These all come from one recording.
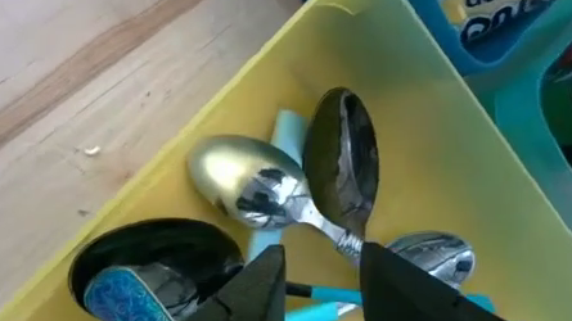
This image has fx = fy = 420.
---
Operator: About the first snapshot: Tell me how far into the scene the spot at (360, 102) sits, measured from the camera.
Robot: 0.19 meters.
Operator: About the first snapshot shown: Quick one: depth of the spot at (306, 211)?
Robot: 0.17 meters.
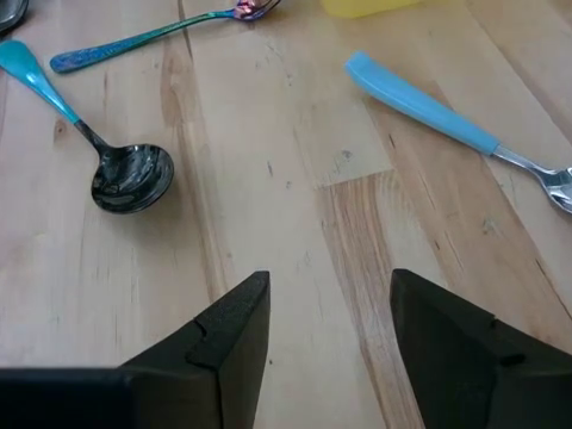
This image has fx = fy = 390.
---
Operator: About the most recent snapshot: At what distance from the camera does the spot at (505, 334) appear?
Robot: 0.07 meters.
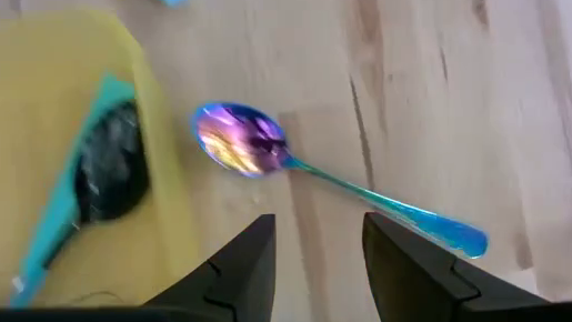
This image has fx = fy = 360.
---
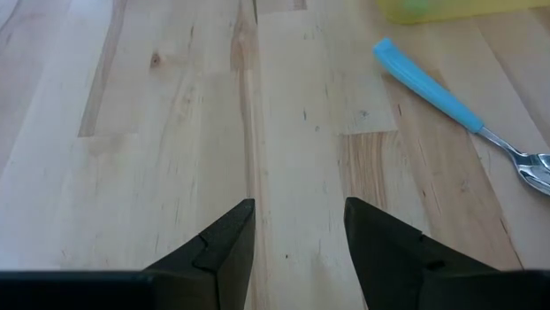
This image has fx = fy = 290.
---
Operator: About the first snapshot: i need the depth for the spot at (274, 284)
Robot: 0.08 meters.
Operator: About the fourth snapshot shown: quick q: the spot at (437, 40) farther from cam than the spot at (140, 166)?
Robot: Yes.
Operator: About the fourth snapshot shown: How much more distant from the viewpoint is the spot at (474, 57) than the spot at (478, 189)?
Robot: 0.05 meters.
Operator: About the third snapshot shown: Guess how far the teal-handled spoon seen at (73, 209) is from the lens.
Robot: 0.19 meters.
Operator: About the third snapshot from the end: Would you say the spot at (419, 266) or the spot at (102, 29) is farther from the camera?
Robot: The spot at (102, 29).
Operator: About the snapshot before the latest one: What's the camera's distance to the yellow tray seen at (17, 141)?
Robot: 0.20 meters.
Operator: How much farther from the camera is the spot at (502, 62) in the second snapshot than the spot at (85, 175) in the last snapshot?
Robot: 0.03 meters.
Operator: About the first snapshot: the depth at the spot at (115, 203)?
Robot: 0.15 meters.
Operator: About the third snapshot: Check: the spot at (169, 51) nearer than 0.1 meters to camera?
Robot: No.
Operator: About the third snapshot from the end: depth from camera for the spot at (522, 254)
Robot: 0.16 meters.
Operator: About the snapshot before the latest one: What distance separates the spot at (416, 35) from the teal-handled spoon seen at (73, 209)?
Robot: 0.21 meters.
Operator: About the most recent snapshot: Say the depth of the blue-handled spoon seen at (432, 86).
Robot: 0.19 meters.
